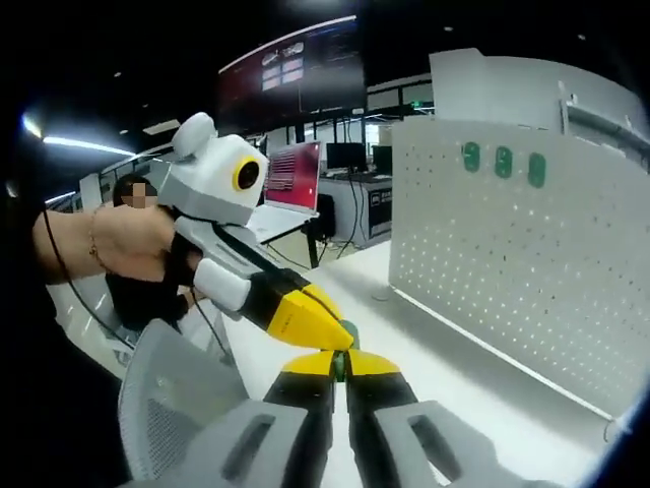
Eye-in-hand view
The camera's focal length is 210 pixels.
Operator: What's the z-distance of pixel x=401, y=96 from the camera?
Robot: roughly 309.4 cm
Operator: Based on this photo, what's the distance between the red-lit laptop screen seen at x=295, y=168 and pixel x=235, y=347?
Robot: roughly 60.4 cm
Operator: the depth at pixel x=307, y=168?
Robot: roughly 66.9 cm
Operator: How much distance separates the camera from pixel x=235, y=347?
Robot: roughly 35.1 cm
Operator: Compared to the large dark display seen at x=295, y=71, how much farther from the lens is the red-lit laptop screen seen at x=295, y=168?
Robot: roughly 24.1 cm
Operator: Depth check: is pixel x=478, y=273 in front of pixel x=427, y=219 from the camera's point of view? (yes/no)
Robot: yes
